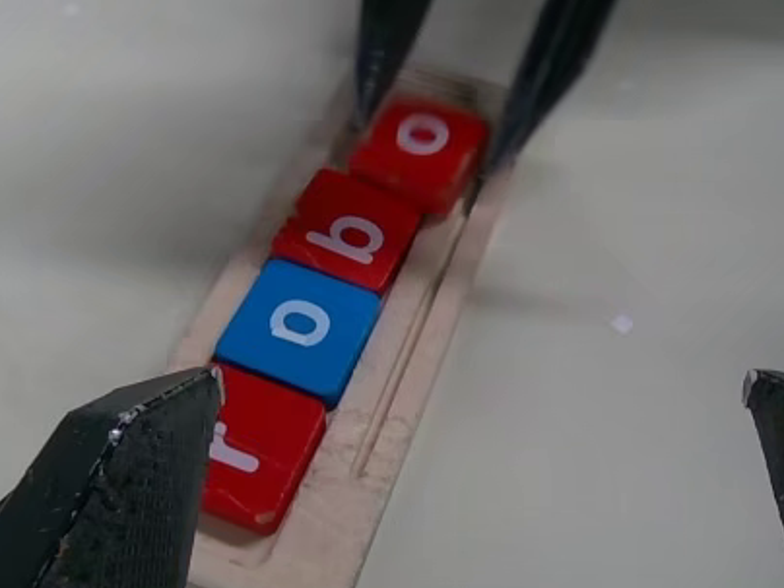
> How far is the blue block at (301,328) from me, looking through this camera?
7.2 inches
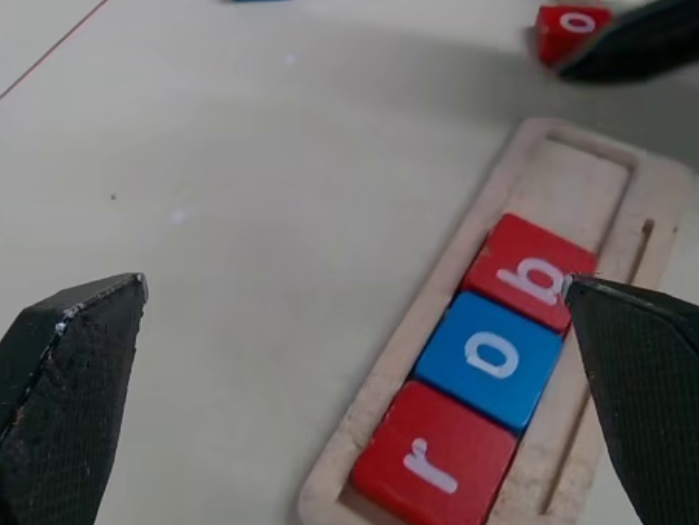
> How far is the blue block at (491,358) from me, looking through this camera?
6.3 inches
